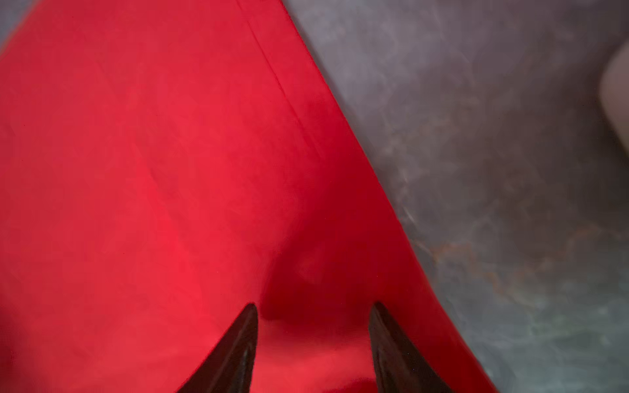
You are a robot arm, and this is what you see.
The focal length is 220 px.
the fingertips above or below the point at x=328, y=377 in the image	above
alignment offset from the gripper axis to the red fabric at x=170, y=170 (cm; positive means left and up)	[6.9, 4.8]
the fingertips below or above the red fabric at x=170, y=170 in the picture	below
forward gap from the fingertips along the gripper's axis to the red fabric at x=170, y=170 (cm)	4.2
